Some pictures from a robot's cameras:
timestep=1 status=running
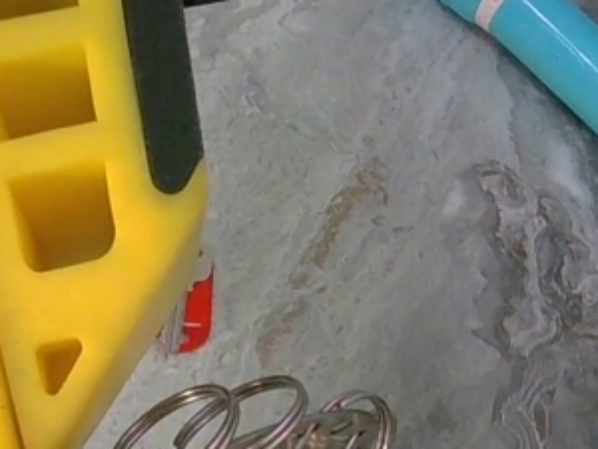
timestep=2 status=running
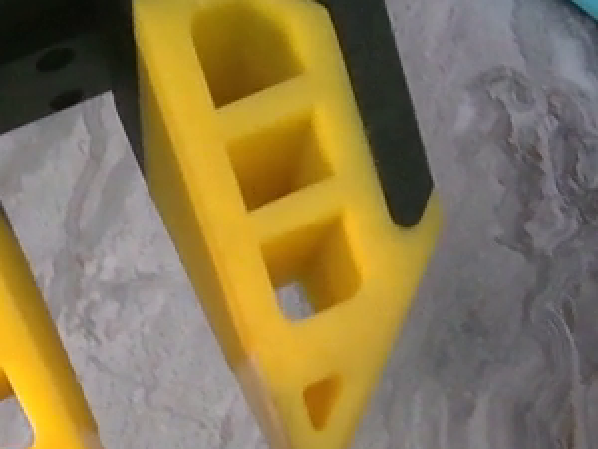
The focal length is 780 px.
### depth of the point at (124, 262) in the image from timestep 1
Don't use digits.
Eight centimetres

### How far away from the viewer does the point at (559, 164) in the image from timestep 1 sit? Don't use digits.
Forty centimetres

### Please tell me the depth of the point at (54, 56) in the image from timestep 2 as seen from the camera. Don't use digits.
Twelve centimetres

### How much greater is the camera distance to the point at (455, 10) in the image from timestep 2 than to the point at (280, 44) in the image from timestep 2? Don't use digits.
Thirty-three centimetres

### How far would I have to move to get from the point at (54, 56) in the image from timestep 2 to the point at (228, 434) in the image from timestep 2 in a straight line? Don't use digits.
Twenty centimetres

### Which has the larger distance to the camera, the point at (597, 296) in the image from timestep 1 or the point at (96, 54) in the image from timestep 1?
The point at (597, 296) in the image from timestep 1

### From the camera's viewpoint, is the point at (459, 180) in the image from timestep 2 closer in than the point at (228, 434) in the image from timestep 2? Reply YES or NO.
NO

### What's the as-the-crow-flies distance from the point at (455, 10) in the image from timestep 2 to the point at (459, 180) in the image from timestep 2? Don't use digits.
Eleven centimetres

